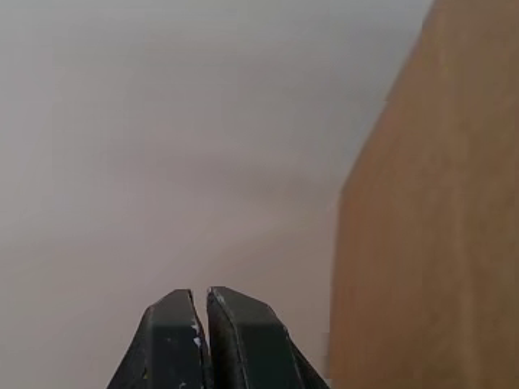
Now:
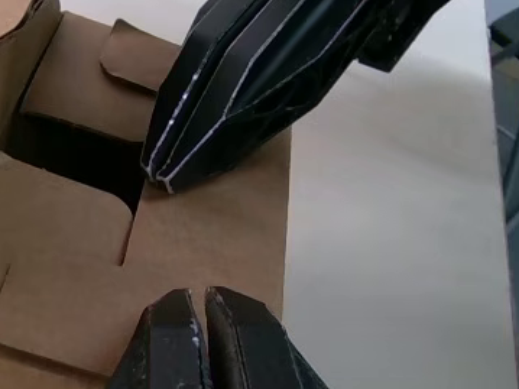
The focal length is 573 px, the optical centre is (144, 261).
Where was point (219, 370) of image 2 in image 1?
on the gripper
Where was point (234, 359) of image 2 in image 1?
on the gripper
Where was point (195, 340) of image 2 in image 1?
on the gripper
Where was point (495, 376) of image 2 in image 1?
out of view
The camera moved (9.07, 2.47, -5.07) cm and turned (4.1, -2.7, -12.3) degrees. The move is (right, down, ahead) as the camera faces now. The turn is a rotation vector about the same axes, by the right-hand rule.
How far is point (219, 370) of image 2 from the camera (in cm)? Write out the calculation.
Same point in image 1: it moves with the camera, so can't triangulate
Depth ≈ 7.5 cm
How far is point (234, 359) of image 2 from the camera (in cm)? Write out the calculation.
Same point in image 1: it moves with the camera, so can't triangulate
Depth ≈ 7.2 cm
